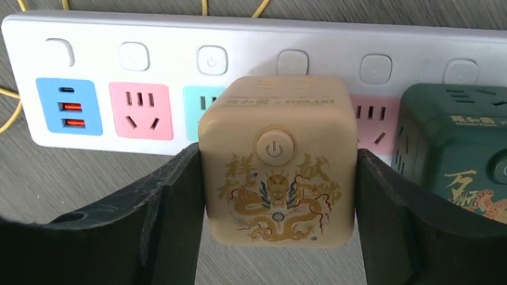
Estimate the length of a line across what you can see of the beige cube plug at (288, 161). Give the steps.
Real span ≈ 5.3 cm
Edges: (202, 161), (356, 161)
Apparent span = 356 - 202 = 154 px
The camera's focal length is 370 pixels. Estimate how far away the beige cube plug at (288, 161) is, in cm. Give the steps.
Distance from the camera = focal length × real span / apparent span = 370 × 5.3 / 154 = 12.7 cm
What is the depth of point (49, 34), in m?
0.189
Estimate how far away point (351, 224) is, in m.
0.131
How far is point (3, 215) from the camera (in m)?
0.274
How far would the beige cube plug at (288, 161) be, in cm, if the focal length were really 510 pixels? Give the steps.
Distance from the camera = focal length × real span / apparent span = 510 × 5.3 / 154 = 17.6 cm
